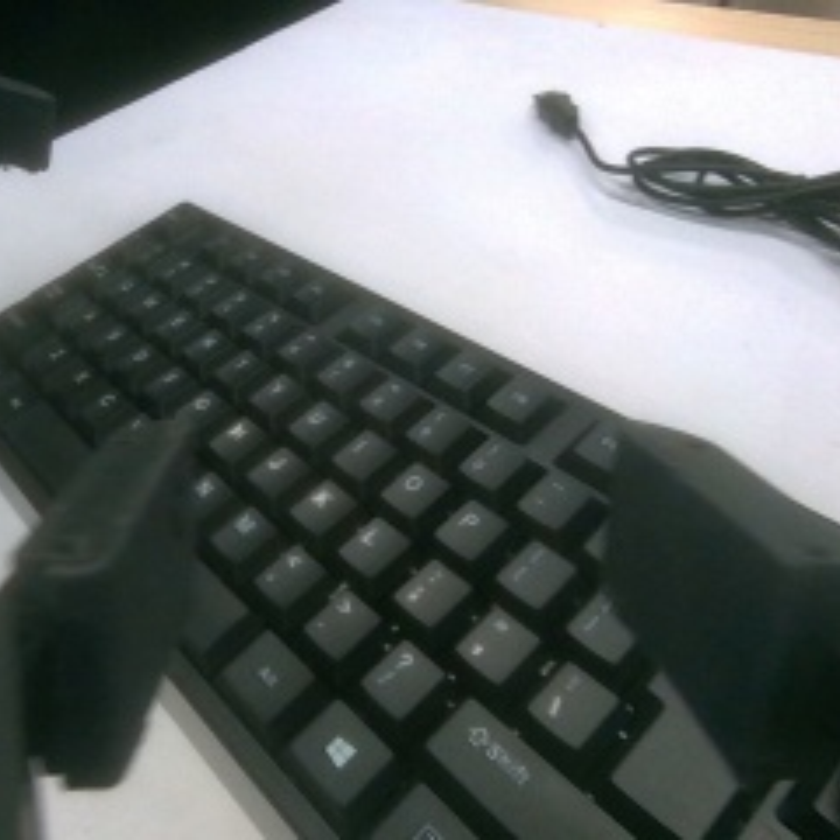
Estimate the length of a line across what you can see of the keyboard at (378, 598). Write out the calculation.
Actual size ≈ 12.6 cm
Edge pixels: (215, 729), (612, 413)
Size in pixels = √((612 - 215)² + (729 - 413)²) = 507 px
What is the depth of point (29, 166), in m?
0.245
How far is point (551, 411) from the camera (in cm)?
20.5
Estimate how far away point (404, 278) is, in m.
0.296
